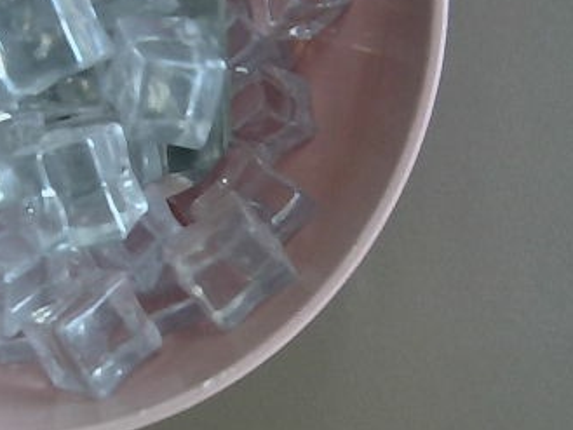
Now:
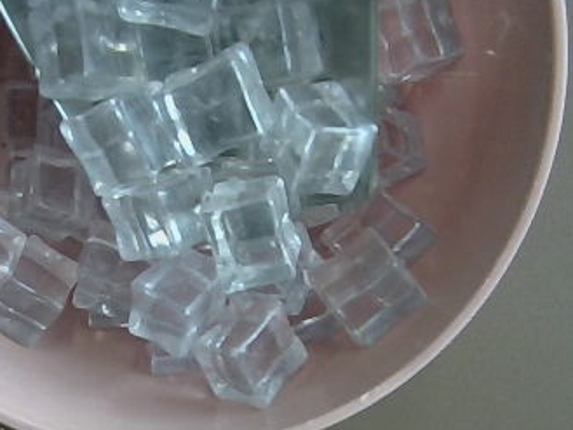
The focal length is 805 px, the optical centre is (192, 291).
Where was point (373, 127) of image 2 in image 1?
[221, 64]
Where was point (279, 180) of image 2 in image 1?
[118, 127]
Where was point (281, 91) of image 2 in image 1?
[118, 22]
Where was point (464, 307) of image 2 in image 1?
[328, 279]
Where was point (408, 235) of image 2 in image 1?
[287, 208]
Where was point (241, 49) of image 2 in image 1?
out of view
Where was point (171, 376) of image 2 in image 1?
[13, 365]
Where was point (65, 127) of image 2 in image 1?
out of view
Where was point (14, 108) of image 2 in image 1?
out of view
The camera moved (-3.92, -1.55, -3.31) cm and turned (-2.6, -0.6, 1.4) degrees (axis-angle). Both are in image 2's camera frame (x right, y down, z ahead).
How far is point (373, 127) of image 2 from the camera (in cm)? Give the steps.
Match in image 1: (221, 64)
Lens distortion: small
Without the rotation = (221, 64) rotated by (2.6, 0.6, -1.4) degrees = (224, 23)
Disparity in x = 224 - 373 = -149 px
Pixels from centre = 224 - 192 = 32 px
Depth = (focal length * move right - pixels from centre * move ahead) / disparity = (805 * (-3.92) - 32 * (-3.31)) / (-149) = (-3155.6 - (-105.92)) / (-149) = -3049.68 / (-149) = 20.5 cm
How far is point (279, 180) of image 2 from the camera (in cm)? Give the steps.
Match in image 1: (118, 127)
Lens distortion: small
Without the rotation = (118, 127) rotated by (2.6, 0.6, -1.4) degrees = (121, 91)
Disparity in x = 121 - 279 = -158 px
Pixels from centre = 121 - 192 = -71 px
Depth = (focal length * move right - pixels from centre * move ahead) / disparity = (805 * (-3.92) - (-71) * (-3.31)) / (-158) = (-3155.6 - 235.01) / (-158) = -3390.61 / (-158) = 21.5 cm
